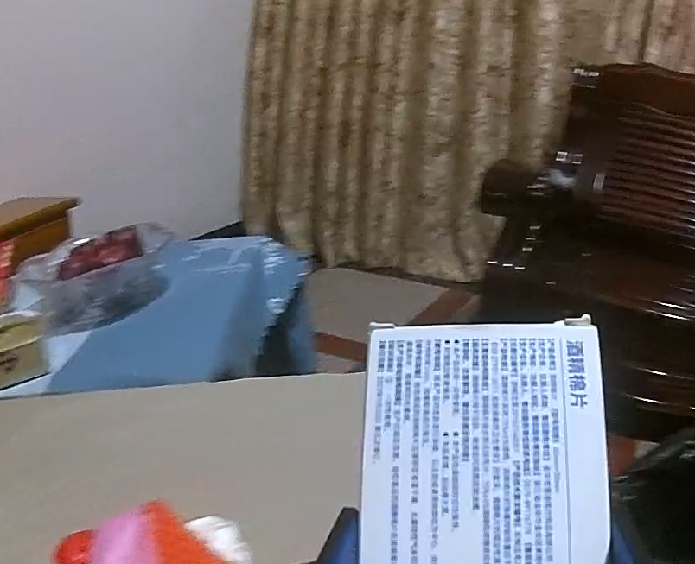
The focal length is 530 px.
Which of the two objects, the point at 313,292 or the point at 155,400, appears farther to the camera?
the point at 313,292

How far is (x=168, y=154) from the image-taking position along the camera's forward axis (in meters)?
2.266

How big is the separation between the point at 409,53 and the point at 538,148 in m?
0.693

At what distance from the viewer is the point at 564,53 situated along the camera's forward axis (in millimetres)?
1760

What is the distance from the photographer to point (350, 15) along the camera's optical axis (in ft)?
7.218

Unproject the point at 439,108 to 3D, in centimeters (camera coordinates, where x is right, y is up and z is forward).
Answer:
(34.5, 73.5, 213.3)

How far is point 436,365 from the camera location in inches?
4.71

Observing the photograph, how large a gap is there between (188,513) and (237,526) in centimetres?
4.5

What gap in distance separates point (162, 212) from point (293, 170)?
2.132 ft

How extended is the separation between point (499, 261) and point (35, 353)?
3.579ft

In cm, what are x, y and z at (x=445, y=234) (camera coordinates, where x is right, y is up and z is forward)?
(41.2, 20.7, 225.8)

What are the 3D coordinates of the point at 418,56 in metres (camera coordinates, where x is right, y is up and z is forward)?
(0.245, 0.966, 2.114)

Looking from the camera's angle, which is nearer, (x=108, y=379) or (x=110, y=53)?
(x=108, y=379)

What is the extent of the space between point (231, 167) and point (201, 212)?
283mm

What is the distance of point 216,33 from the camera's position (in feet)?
7.544

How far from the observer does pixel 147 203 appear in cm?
221.7

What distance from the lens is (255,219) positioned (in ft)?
9.012

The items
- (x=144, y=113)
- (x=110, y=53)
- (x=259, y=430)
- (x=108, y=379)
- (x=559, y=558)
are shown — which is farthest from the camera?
(x=144, y=113)

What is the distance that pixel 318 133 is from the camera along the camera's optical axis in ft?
7.965

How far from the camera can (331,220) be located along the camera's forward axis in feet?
8.186

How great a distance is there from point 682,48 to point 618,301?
1.104 meters

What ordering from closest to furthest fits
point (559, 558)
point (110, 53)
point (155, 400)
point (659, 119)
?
point (559, 558), point (155, 400), point (659, 119), point (110, 53)
